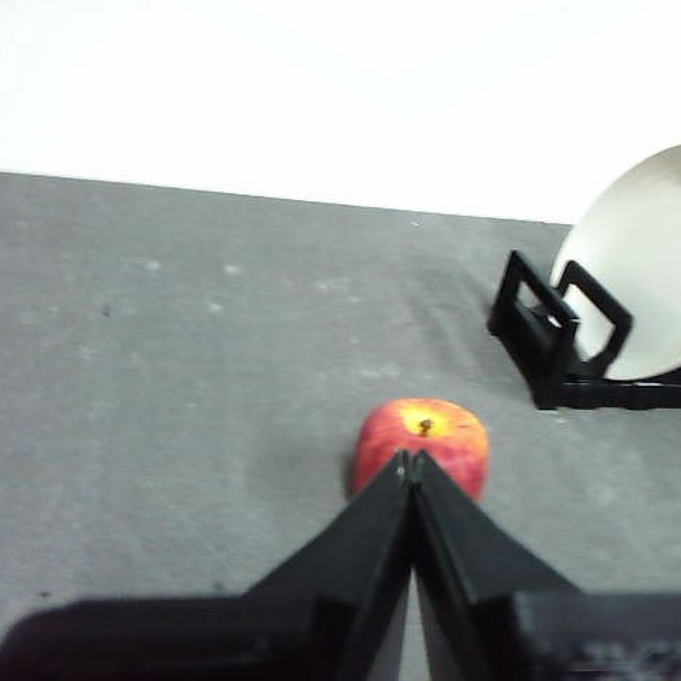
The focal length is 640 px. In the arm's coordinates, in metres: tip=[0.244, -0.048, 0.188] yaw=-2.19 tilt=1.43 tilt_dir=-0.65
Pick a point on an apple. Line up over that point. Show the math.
Apple: pixel (423, 439)
Going straight down, the gripper lands: below the picture
Offset right in the picture ≈ 0.030 m
Offset up in the picture ≈ 0.159 m
Picture right, in the arm's axes = (cos(yaw), sin(yaw)) = (cos(-2.19), sin(-2.19)) = (-0.580, -0.814)
Picture up, in the arm's axes = (-sin(yaw), cos(yaw)) = (0.814, -0.580)
Move = offset right · picture right + offset up · picture up = 0.030 · (-0.580, -0.814) + 0.159 · (0.814, -0.580) = (0.112, -0.117) m
Target = tip + move = (0.244, -0.048) + (0.112, -0.117) = (0.356, -0.165) m
Distance to move = √(0.112² + (-0.117)²) = 0.162 m
Lined up to begin with (within 0.02 m)? 0.162 ≥ 0.02, so no
